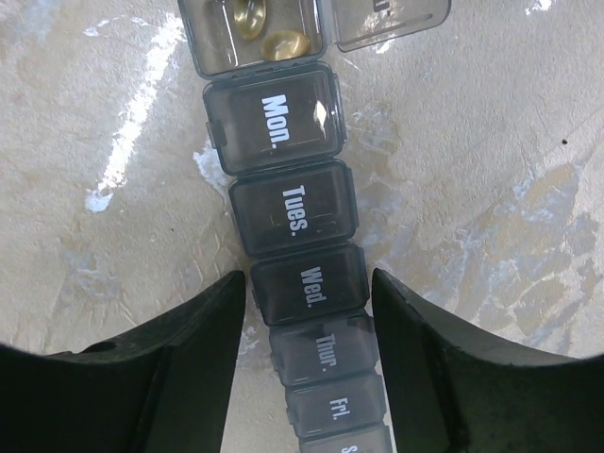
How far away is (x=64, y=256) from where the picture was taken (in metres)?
0.141

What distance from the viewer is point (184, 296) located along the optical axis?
5.98 inches

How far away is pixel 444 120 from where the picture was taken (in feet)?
0.450

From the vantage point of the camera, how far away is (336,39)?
0.407ft

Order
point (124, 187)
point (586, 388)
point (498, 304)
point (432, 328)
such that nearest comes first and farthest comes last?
point (586, 388) < point (432, 328) < point (124, 187) < point (498, 304)

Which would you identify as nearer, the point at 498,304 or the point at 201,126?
the point at 201,126

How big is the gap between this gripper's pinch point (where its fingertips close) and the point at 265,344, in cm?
3.9

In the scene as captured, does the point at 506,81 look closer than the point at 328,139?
No

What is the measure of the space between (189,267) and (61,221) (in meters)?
0.049

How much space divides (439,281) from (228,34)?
12.5 cm

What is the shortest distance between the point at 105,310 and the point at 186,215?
0.178 feet

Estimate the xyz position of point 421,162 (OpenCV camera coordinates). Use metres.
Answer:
(0.043, -0.027, 0.142)

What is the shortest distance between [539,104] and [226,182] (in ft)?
0.397

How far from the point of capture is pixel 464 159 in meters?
0.143

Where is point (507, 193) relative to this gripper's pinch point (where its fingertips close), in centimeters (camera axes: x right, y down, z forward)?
(8.2, -3.3, 0.1)

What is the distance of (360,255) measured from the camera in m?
0.128

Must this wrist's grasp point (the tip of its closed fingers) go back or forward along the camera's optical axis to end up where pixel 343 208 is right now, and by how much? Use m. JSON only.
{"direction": "back", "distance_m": 0.029}

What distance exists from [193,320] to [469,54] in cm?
12.6

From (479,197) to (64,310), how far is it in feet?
0.571

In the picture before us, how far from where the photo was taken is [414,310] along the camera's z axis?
100mm

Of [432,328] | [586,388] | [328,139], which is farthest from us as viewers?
[328,139]

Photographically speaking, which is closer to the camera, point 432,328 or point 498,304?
point 432,328

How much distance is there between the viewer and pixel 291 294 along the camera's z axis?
0.128 meters

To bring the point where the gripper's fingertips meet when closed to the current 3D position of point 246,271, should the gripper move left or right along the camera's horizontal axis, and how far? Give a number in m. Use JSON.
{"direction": "left", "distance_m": 0.024}

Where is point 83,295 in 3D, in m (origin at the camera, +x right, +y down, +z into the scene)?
(-0.091, 0.025, 0.147)

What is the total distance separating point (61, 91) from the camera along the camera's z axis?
121 mm

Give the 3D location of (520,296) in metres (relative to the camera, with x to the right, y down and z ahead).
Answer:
(0.097, 0.030, 0.169)
